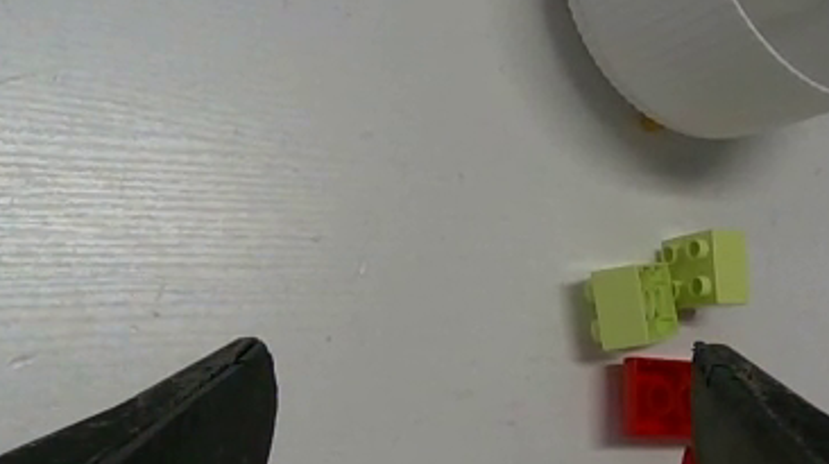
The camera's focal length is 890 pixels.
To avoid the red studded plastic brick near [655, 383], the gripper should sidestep left.
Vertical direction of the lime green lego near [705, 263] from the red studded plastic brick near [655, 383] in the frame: up
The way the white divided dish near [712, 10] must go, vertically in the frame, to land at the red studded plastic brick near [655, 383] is down.
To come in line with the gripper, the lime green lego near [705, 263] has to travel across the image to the left.
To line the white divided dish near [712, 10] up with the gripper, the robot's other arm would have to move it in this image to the left.
